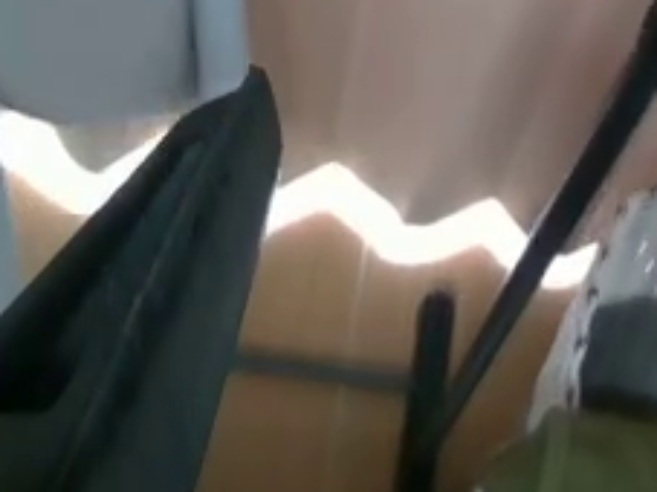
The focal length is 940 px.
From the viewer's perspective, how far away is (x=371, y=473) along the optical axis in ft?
3.19

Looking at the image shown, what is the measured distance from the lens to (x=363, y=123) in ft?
3.44

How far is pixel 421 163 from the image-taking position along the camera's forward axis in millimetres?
1078

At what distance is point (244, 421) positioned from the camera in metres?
0.98

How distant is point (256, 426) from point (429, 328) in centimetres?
20.2

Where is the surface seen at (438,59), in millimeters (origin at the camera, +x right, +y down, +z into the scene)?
(109, -186, 928)

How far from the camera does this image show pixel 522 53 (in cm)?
89.7

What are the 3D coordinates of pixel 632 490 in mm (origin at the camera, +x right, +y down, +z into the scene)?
(175, 143, 532)

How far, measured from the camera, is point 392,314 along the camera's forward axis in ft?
3.38

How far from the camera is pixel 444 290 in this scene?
104.9 centimetres

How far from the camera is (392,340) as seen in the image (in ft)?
3.35

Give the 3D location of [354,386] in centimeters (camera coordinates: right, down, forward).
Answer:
(3.1, 14.3, 99.8)

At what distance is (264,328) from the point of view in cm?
101.2

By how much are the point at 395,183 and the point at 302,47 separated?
21.3 cm
